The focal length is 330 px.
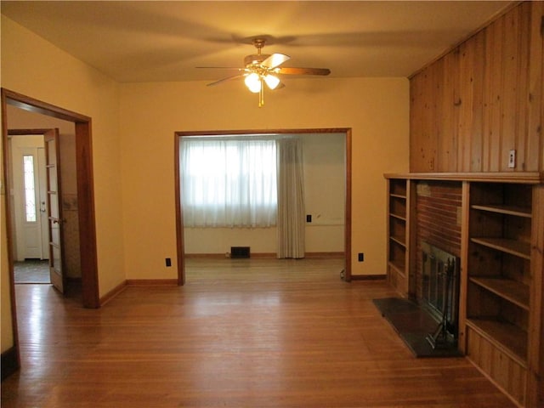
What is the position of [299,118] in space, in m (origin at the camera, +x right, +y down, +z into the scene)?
(0.36, -1.11, 4.31)

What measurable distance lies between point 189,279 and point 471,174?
379cm

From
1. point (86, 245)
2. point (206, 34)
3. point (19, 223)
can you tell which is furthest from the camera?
point (19, 223)

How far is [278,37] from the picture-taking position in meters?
2.96

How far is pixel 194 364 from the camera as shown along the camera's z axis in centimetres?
257

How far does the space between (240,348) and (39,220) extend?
507cm

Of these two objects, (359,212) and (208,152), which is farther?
(208,152)

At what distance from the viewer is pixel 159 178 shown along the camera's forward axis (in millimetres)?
4398

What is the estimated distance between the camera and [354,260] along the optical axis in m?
4.47

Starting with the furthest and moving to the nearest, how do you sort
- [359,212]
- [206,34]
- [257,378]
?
[359,212] > [206,34] > [257,378]

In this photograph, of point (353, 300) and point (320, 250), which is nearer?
point (353, 300)

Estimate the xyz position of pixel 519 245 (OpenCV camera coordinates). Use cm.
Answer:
(171, 28, 228)

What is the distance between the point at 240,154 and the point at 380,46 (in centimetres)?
324

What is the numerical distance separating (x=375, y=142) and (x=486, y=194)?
2.02 meters

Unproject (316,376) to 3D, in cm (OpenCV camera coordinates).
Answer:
(32, 124, 237)

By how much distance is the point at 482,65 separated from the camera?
2.80m

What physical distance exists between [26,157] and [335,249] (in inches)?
226

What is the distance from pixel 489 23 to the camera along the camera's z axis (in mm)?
2676

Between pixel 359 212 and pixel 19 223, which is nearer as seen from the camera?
pixel 359 212

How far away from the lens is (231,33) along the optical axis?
2.85 meters

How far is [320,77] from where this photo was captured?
4230mm

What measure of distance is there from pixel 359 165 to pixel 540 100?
7.57ft

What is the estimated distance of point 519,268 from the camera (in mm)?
2404
